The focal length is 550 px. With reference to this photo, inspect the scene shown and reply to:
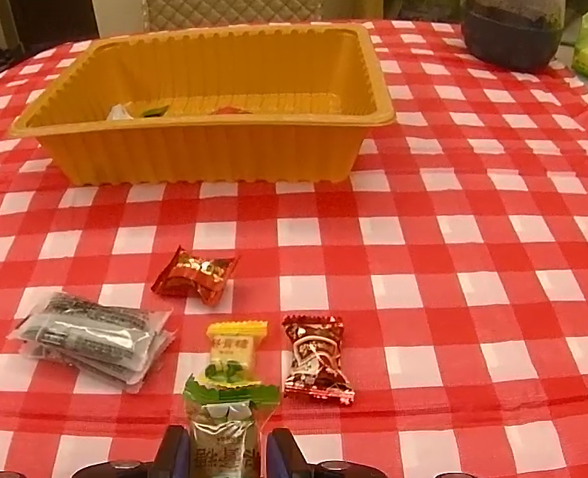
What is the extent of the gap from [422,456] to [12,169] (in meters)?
0.406

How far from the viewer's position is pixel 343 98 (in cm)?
51.2

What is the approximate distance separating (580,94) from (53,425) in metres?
0.598

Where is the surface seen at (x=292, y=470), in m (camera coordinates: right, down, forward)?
(0.000, 0.043, 0.098)

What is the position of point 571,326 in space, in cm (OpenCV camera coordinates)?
(16.7, 4.7, 29.8)

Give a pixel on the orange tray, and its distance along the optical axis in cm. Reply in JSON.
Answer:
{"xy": [208, 144], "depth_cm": 37.8}

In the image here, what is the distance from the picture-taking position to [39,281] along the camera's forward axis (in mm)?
335

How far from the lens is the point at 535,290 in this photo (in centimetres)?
32.3

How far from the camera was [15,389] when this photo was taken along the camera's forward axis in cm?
26.7

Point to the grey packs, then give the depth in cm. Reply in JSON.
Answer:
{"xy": [96, 342], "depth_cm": 26.9}

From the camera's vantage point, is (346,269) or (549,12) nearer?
(346,269)

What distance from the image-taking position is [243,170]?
0.400m

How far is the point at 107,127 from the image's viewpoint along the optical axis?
1.160 feet

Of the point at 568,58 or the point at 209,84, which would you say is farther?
the point at 568,58

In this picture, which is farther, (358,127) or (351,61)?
(351,61)

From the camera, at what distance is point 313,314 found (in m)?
0.310

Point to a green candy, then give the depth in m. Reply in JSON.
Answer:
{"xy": [226, 442], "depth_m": 0.132}

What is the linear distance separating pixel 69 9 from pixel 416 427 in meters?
3.339

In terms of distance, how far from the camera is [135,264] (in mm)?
345

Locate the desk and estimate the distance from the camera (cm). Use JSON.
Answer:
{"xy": [525, 279], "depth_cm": 33.0}

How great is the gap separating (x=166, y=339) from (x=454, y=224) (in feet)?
0.685
